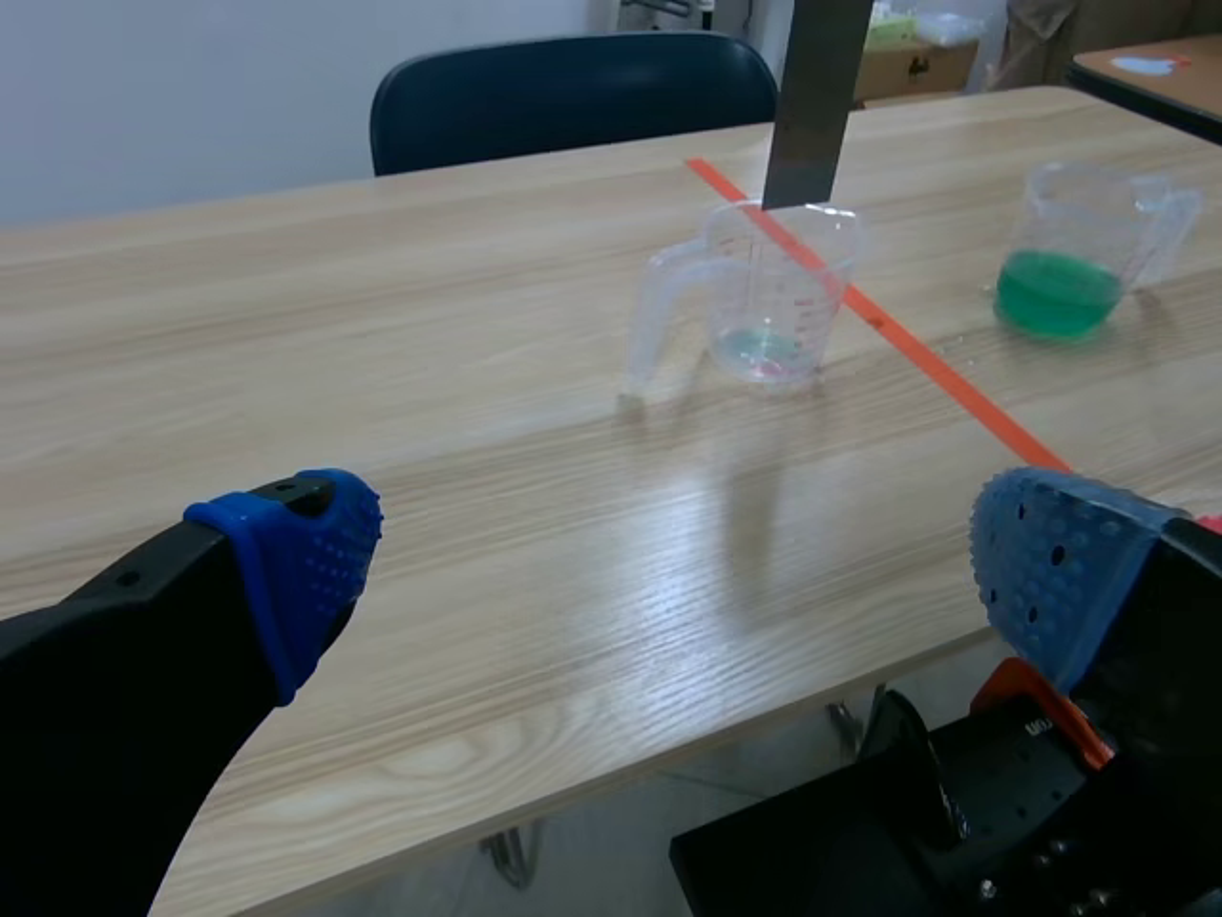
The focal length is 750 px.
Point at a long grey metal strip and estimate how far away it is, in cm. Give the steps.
Location: (829, 27)
Endpoints: (779, 97), (850, 109)
Span in pixels = √((850 − 779)² + (109 − 97)²) = 72 px
Real span ≈ 3.4 cm
Distance = focal length × real span ÷ span in pixels = 750 × 3.4 ÷ 72 = 35.4 cm
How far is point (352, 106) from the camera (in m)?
1.108
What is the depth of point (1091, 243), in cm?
46.7
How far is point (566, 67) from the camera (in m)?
0.761
